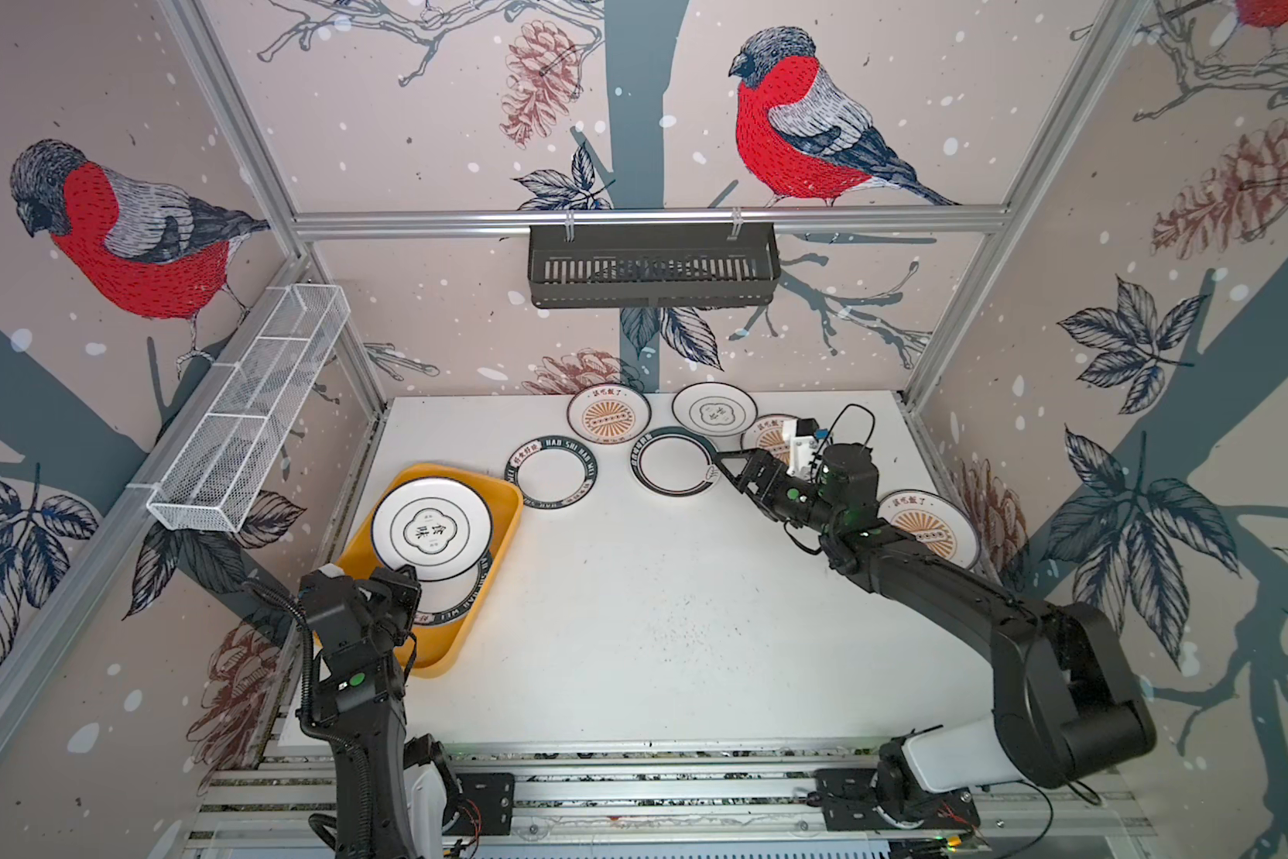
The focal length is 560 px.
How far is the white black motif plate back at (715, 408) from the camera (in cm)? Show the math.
Actual size ~ 19.4 cm
Edge pixels: (669, 408), (761, 408)
Size in pixels = 761 - 669 = 92 px
Depth = focal length * actual size / size in pixels = 560 * 19.4 / 92 = 118.1 cm
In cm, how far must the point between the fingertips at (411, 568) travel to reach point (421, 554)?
2.9
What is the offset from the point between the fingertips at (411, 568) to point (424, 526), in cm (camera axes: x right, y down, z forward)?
0.5, -5.7, 4.2
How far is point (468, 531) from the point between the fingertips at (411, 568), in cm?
10.2
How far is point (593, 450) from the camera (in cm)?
112.7
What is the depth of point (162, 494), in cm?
64.8
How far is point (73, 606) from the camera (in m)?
0.55
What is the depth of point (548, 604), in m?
0.93
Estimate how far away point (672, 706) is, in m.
0.83
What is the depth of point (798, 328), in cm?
114.3
